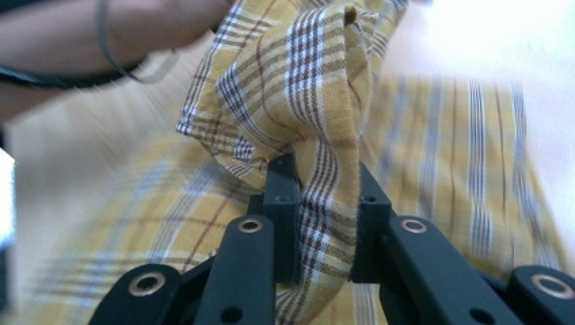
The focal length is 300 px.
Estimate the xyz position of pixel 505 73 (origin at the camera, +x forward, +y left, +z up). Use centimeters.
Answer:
(28.2, -21.0, 8.5)

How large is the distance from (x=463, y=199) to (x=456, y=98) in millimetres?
112

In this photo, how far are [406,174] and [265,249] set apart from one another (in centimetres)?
17.7

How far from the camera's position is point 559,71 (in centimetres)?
27.5

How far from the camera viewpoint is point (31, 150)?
0.293 metres

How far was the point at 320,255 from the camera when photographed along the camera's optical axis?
7.8cm

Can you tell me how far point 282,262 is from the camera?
8.1 cm

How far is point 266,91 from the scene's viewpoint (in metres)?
0.093

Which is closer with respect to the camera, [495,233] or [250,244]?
[250,244]

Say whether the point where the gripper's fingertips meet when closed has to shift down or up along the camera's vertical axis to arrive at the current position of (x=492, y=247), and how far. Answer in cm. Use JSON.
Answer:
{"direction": "down", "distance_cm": 4.4}

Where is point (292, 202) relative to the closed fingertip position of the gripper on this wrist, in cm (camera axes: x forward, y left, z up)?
(-3.4, 0.7, -0.4)

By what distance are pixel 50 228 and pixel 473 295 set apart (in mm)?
287

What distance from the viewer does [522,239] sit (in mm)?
173

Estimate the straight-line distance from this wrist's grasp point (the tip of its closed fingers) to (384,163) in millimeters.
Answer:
130

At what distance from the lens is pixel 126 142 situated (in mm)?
284

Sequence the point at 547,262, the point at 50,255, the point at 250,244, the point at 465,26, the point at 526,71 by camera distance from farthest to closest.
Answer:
the point at 465,26
the point at 526,71
the point at 50,255
the point at 547,262
the point at 250,244

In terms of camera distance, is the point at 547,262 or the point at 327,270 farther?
the point at 547,262

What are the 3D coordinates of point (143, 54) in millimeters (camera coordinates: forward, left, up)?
(250, 123, 92)

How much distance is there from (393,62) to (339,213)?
284mm

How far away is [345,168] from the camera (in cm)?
7.8

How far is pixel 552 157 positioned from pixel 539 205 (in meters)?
0.049

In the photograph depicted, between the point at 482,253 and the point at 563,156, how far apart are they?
11.0 cm

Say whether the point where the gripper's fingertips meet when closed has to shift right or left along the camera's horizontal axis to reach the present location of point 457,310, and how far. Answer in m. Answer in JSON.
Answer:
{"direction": "right", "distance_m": 0.019}

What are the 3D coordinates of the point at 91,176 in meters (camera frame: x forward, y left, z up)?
(0.260, 0.174, -0.013)

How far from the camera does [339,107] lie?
7.7cm

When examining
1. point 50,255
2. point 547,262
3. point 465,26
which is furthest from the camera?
point 465,26

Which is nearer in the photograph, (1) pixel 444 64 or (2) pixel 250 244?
(2) pixel 250 244
